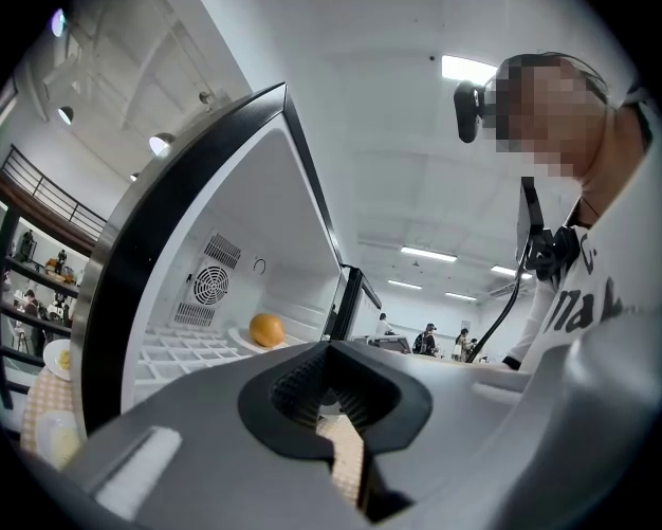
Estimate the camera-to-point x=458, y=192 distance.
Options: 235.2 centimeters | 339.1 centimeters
235.2 centimeters

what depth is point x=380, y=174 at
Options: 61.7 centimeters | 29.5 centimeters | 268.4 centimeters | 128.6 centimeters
268.4 centimeters

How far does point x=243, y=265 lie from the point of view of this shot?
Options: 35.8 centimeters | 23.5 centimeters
35.8 centimeters

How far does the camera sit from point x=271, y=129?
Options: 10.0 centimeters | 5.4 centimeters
10.0 centimeters

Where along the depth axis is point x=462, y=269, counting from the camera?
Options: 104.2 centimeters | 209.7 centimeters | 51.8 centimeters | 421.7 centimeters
421.7 centimeters

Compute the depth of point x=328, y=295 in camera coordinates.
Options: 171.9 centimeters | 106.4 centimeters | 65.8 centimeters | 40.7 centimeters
40.7 centimeters

